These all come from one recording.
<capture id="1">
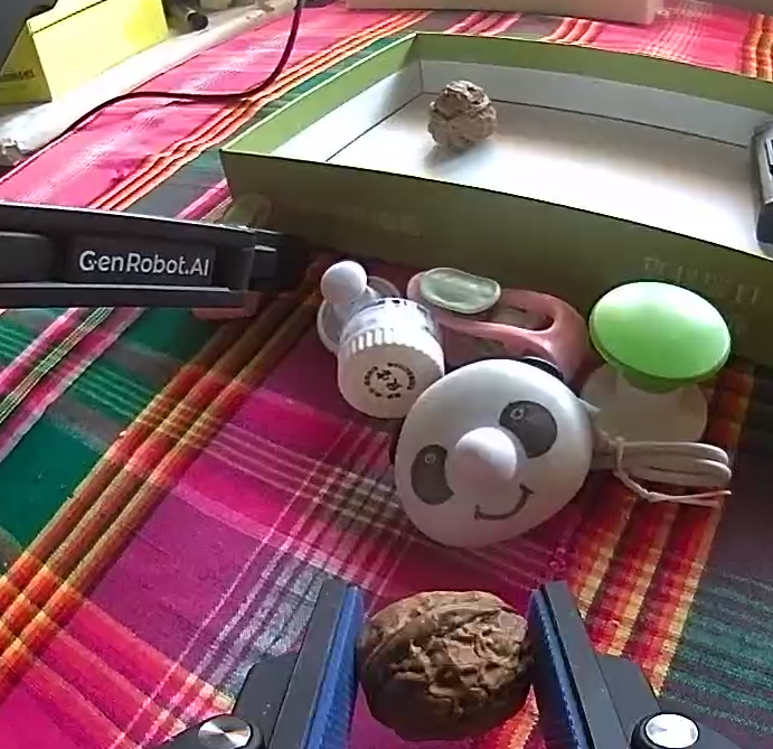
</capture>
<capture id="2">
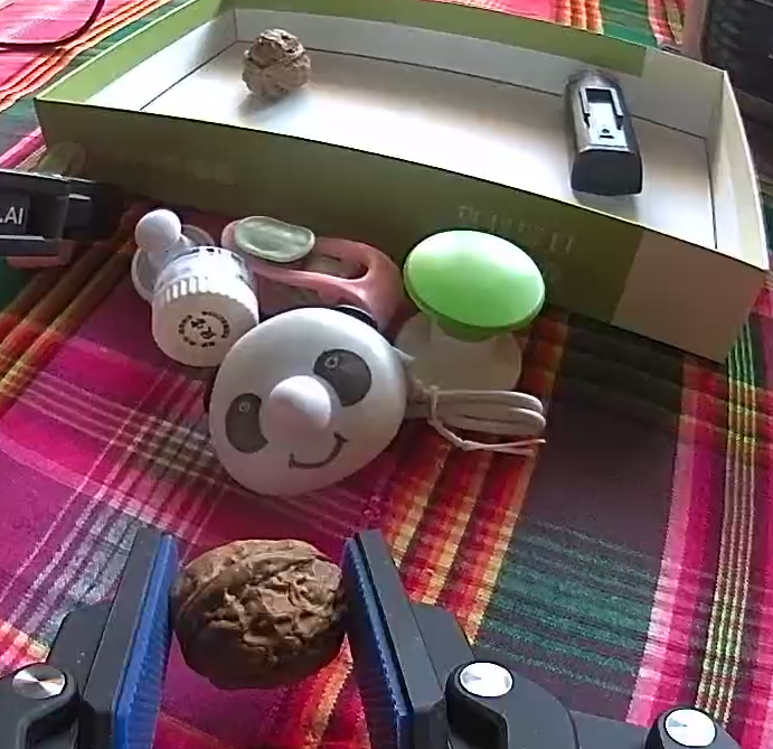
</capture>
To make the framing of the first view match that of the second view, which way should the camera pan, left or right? right
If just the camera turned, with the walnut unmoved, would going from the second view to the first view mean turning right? no
